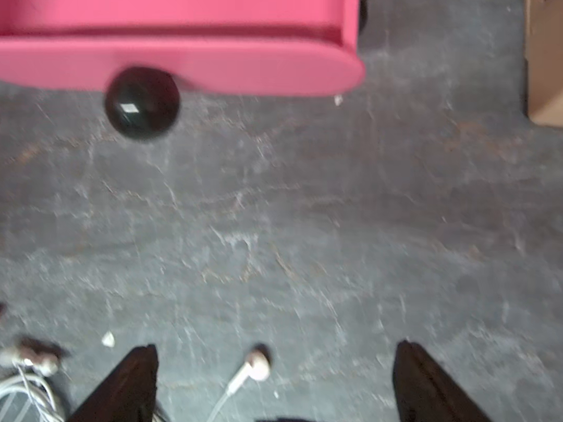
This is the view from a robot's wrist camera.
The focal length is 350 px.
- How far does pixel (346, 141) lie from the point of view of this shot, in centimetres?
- 26.8 cm.
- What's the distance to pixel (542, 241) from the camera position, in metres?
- Close to 0.243 m.
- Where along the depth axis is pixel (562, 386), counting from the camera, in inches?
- Somewhere near 9.1 in.
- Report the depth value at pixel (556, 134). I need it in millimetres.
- 251 mm from the camera.
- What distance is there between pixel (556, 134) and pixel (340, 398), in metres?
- Somewhere around 0.226 m.
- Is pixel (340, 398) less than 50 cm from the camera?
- yes
